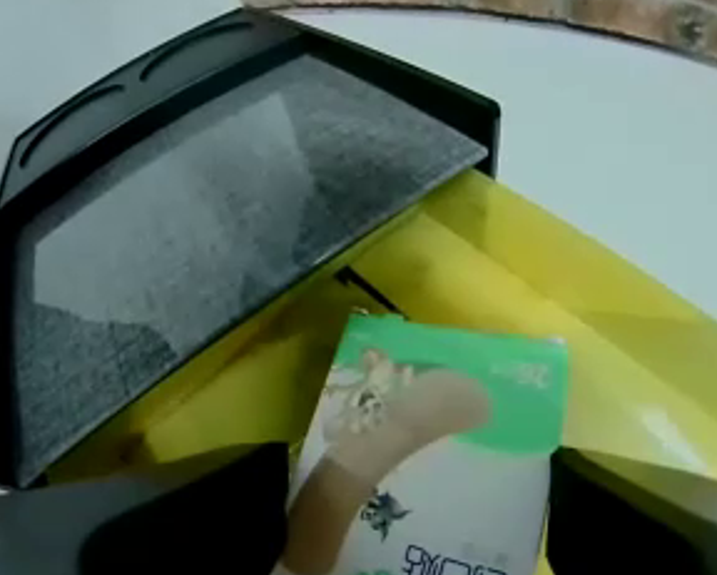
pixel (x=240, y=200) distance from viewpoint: 5.7 in.
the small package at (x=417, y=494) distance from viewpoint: 3.5 in.
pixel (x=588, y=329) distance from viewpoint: 5.5 in.
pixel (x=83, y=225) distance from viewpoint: 6.4 in.
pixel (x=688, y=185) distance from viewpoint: 6.9 in.
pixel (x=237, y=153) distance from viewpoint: 6.4 in.
